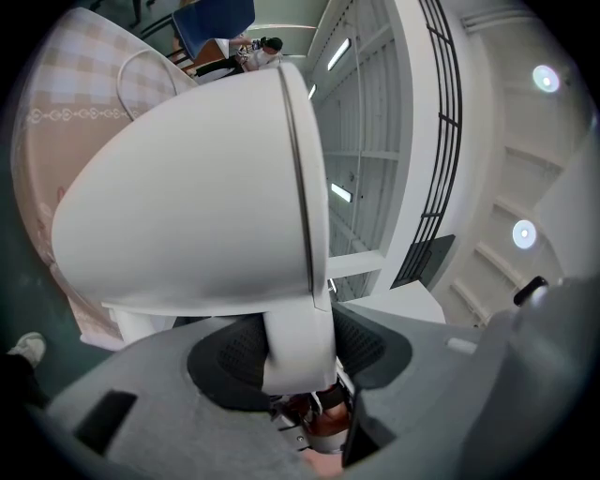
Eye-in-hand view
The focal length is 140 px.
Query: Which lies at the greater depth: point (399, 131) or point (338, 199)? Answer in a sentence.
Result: Point (338, 199) lies farther out.
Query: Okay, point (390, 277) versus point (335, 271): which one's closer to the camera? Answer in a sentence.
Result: Point (335, 271) is nearer the lens.
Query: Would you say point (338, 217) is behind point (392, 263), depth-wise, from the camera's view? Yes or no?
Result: Yes.
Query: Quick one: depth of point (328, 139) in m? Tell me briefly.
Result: Roughly 3.92 metres.
